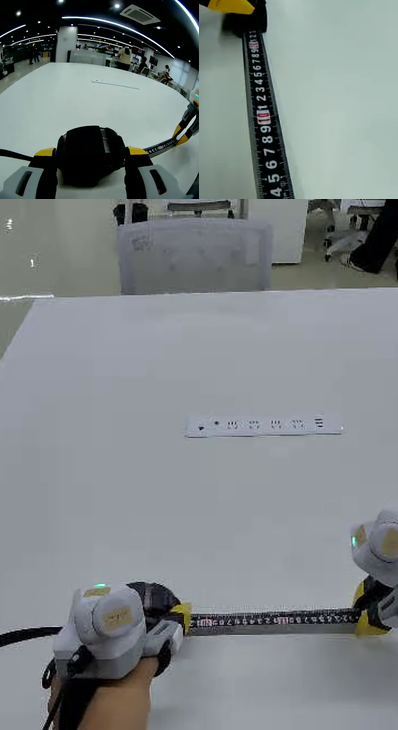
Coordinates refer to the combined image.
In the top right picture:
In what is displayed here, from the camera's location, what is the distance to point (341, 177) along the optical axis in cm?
13.3

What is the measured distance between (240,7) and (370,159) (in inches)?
7.79

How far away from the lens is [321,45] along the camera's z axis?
221mm

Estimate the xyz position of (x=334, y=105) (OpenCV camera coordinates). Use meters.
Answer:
(0.032, 0.005, 0.171)

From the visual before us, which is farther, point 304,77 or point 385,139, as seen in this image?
point 304,77

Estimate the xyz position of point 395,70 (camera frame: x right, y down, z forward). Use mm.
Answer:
(112, -39, 201)

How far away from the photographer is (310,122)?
16.1cm

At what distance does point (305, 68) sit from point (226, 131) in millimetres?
100

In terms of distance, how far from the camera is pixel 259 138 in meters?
0.140

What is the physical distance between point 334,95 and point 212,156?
0.123 meters

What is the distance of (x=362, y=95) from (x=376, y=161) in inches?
2.61

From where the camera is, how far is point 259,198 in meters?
0.115

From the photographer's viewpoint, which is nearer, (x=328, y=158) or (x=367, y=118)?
(x=328, y=158)

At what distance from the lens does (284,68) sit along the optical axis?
7.82 inches

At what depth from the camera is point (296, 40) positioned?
0.228m

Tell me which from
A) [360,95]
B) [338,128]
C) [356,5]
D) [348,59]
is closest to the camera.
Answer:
[338,128]

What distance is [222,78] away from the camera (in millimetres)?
195
